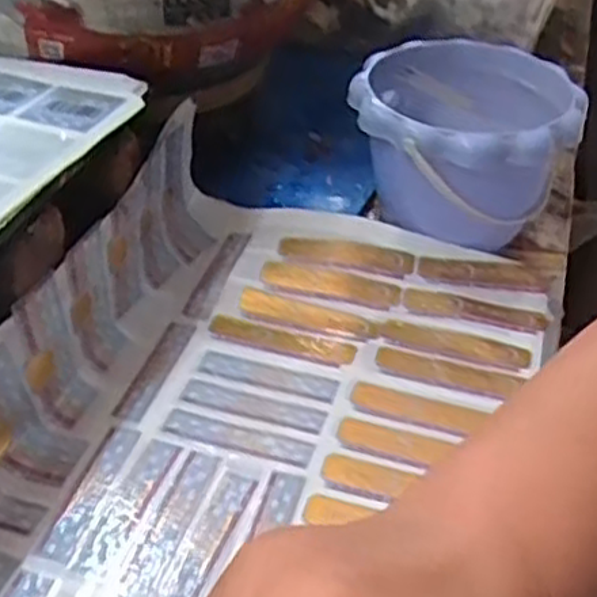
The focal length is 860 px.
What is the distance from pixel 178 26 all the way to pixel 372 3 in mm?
328

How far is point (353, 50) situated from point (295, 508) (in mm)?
529

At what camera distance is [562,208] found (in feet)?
2.19

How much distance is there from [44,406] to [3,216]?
0.12 meters

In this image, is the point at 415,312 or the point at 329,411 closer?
the point at 329,411

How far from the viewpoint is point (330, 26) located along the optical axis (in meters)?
0.83

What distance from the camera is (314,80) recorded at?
2.549ft

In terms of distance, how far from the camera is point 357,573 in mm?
216

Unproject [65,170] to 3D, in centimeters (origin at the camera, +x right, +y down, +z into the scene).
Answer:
(-12.1, -6.7, 45.1)

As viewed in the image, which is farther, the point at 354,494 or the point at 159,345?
the point at 159,345

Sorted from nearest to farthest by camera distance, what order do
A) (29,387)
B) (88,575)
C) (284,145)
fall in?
(88,575)
(29,387)
(284,145)

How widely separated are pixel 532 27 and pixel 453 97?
7.59 inches

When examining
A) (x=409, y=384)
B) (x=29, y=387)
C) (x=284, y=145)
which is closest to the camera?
(x=29, y=387)

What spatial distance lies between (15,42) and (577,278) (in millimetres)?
809

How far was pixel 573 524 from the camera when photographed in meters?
0.26

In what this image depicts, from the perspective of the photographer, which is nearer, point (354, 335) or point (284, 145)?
point (354, 335)

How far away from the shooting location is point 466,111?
2.051ft

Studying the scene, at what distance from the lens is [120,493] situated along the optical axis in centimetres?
45.0

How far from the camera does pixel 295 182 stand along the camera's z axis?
2.231 ft

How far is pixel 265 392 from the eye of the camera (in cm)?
50.8

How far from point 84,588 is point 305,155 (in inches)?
15.68

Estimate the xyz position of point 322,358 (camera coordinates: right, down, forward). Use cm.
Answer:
(1.5, 3.6, 52.9)

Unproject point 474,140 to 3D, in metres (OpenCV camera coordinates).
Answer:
(0.107, -0.096, 0.515)
